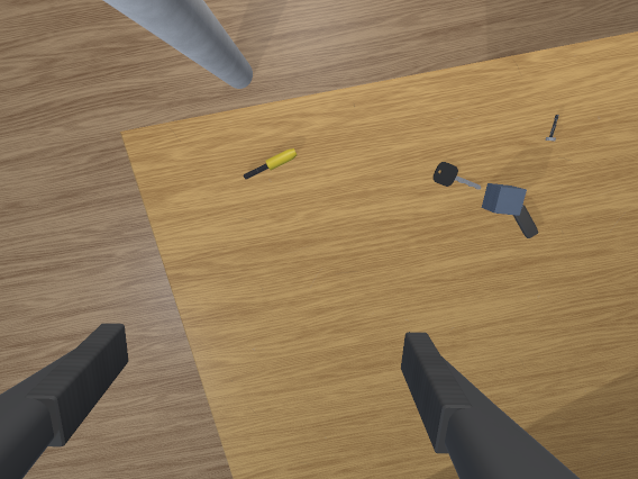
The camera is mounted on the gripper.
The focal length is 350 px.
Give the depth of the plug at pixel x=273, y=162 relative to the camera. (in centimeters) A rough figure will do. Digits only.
38
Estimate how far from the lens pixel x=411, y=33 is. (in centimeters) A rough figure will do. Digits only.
110
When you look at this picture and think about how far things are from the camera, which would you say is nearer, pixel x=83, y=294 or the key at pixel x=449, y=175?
key at pixel x=449, y=175
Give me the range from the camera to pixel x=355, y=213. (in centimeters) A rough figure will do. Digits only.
42
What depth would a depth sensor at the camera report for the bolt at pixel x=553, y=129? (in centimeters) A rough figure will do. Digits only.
40
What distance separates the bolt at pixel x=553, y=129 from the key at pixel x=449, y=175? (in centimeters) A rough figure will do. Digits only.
12
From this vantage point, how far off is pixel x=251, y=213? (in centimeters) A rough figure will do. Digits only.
41
